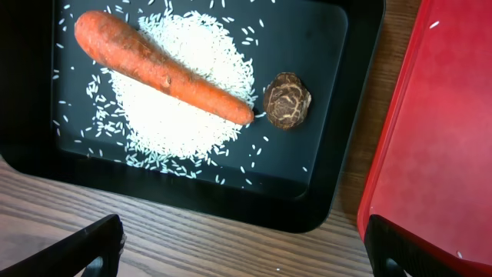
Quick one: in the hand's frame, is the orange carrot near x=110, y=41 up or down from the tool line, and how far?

5.7 centimetres up

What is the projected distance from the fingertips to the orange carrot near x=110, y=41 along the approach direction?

~11.7 centimetres

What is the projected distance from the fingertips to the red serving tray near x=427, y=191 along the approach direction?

~10.1 centimetres

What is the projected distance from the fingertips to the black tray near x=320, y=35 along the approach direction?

~14.3 centimetres

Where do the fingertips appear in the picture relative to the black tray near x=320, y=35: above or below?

below

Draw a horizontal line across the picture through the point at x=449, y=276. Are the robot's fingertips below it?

no

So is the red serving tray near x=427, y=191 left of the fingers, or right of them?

right

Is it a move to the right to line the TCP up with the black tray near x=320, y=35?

yes

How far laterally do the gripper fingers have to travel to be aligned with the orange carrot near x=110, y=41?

9.6 centimetres left

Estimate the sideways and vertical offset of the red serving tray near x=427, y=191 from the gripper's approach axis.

15.7 centimetres right, 6.2 centimetres down

